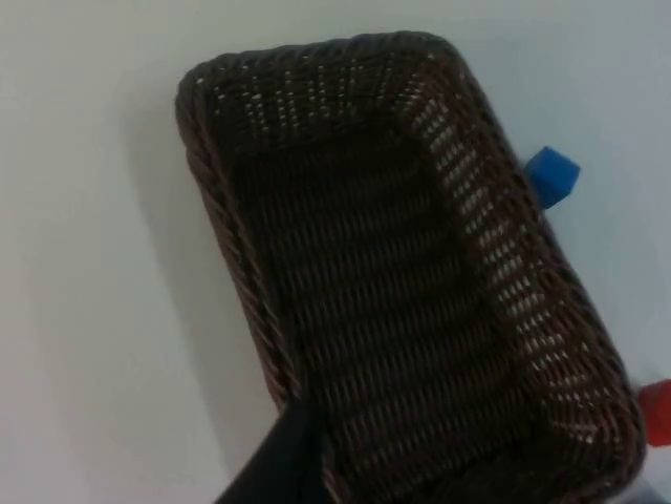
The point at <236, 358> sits 37.7 cm from the camera.
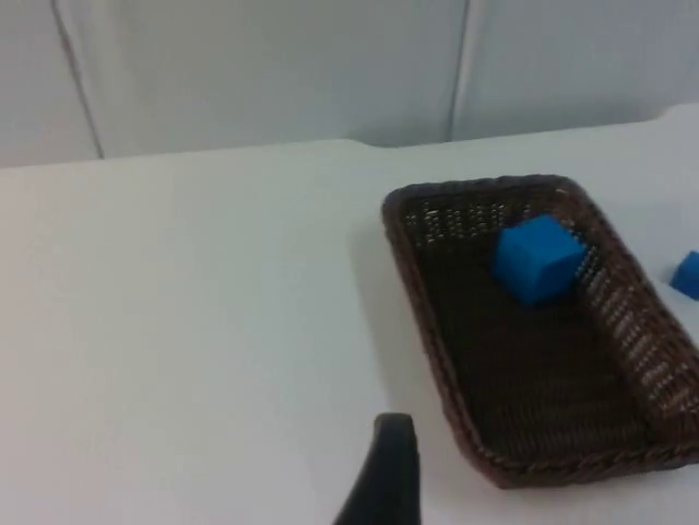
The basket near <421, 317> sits 49.8 cm from the camera.
